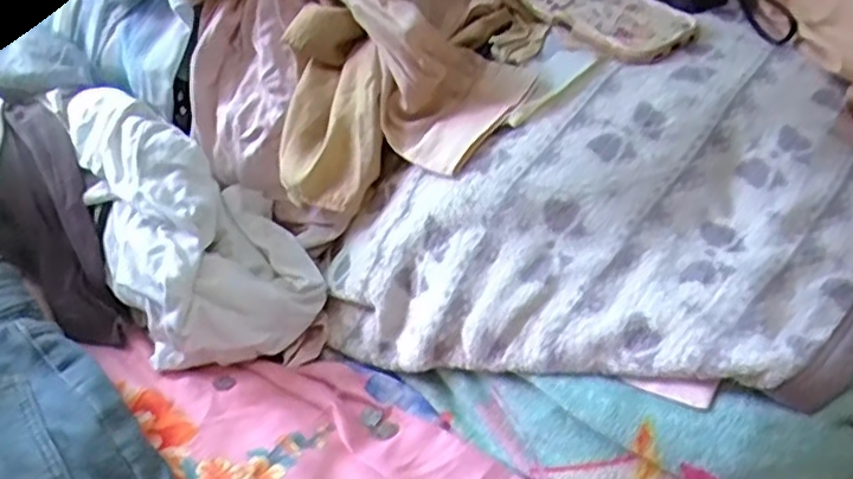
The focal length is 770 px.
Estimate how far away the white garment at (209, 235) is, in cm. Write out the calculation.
Edge pixels: (107, 89), (256, 359)
True size ~ 28.0 cm
Apparent size = sqrt((256 - 107)**2 + (359 - 89)**2) = 308 px
Distance = focal length * true size / apparent size = 770 * 28.0 / 308 = 70.0 cm
